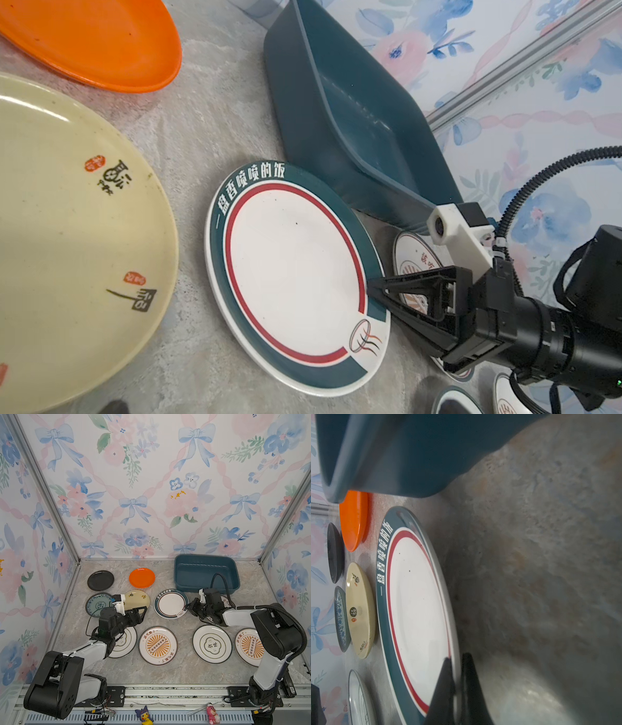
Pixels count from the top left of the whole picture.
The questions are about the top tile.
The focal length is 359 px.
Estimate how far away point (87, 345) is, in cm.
16.9
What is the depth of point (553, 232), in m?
0.69
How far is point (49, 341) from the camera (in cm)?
16.0
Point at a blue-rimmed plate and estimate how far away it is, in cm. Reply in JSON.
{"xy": [294, 277], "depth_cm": 29.5}
